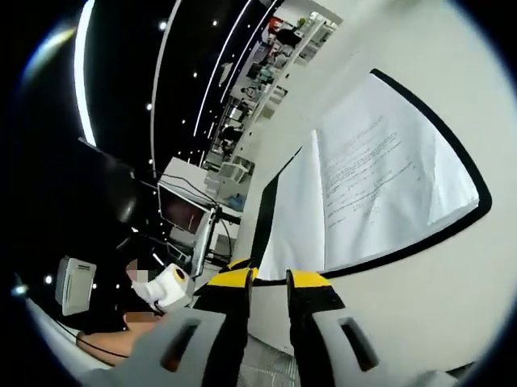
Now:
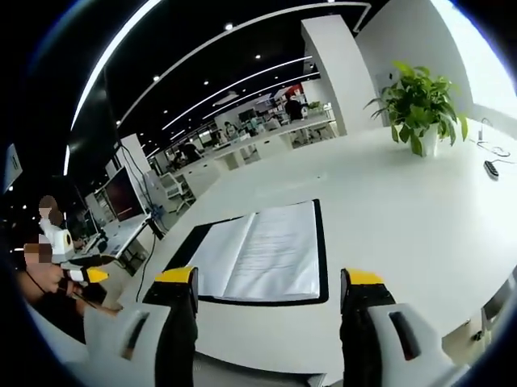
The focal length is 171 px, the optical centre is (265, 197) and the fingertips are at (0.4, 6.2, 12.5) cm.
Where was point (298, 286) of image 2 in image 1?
[445, 197]
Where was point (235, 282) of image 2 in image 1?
[334, 238]
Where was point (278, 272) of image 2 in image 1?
[396, 187]
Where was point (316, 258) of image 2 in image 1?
[437, 133]
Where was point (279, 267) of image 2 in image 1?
[391, 177]
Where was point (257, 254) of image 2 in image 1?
[347, 176]
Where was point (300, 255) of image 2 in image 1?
[412, 140]
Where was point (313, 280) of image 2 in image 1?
[461, 174]
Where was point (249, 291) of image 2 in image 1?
[363, 244]
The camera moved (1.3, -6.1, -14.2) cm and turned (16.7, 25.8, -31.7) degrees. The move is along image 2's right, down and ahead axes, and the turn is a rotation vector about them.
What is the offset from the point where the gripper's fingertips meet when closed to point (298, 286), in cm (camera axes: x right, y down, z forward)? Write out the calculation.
Match in image 1: (445, 197)
Lens distortion: too large to triangulate
Depth ≈ 25.3 cm
Right of the camera ≈ 5.5 cm
Down from the camera ≈ 15.0 cm
Offset = (right, down, depth) - fingertips = (5.5, 15.0, 25.3) - (0.4, 6.2, 12.5) = (5.1, 8.8, 12.8) cm
Between the fingers? no
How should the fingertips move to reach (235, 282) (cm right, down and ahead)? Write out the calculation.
Match in image 1: (334, 238)
Lens distortion: too large to triangulate
Depth ≈ 31.4 cm
Right of the camera ≈ -6.1 cm
Down from the camera ≈ 17.5 cm
Offset = (right, down, depth) - fingertips = (-6.1, 17.5, 31.4) - (0.4, 6.2, 12.5) = (-6.5, 11.3, 18.9) cm
Between the fingers? no
